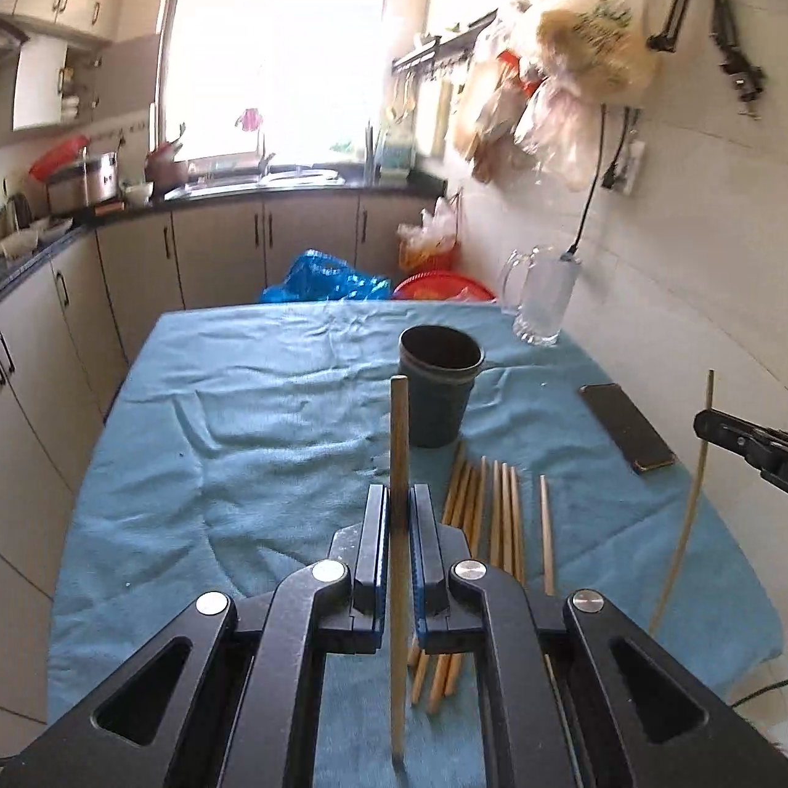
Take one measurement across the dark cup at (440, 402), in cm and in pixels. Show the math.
Actual size ≈ 12.2 cm
Endpoints: (439, 446), (442, 325)
Size in pixels = √((442 - 439)² + (446 - 325)²) = 121 px
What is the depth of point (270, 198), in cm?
120.9
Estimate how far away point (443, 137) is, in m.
1.28
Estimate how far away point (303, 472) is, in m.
0.34
